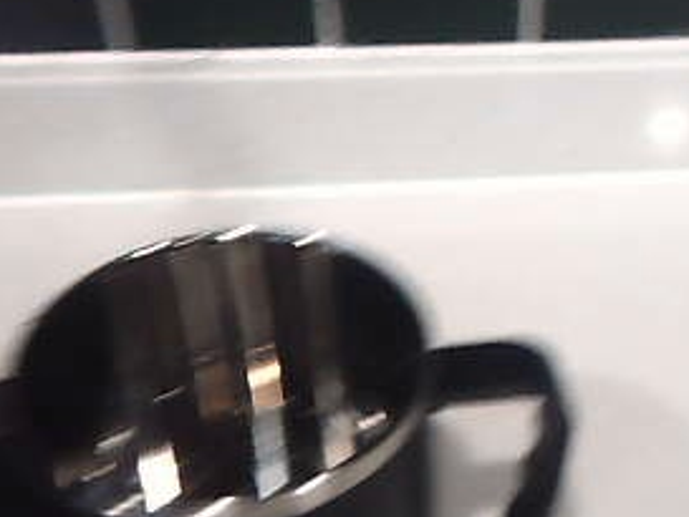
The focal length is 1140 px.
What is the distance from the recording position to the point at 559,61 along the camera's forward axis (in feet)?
1.480

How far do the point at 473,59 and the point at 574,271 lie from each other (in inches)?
3.64

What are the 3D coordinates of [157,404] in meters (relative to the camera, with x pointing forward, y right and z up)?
(0.281, -0.044, -0.035)

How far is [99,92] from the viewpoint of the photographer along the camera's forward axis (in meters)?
0.459

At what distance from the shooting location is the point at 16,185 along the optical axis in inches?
19.02

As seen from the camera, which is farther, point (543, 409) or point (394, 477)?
point (543, 409)

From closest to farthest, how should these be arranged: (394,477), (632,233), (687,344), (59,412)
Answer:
1. (394,477)
2. (59,412)
3. (687,344)
4. (632,233)

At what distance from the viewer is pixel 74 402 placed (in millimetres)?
263

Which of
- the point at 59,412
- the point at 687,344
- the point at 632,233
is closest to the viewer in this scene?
the point at 59,412

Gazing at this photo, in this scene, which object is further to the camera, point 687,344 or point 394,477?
point 687,344

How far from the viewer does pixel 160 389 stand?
0.280 m

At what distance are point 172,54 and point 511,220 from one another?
5.64 inches

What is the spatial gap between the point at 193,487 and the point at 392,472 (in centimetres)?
8.1

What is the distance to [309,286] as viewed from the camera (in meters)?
0.274

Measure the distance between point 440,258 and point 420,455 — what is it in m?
0.213

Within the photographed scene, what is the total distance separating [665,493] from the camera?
341 millimetres

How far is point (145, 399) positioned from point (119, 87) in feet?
0.682

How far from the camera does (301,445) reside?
289 millimetres

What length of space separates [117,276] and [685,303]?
8.87 inches

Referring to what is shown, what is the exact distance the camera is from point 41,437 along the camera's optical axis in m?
0.243

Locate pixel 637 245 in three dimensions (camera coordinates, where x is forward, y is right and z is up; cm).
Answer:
(44.0, 11.4, 0.6)

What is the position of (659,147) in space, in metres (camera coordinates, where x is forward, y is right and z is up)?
(0.467, 0.130, 0.047)
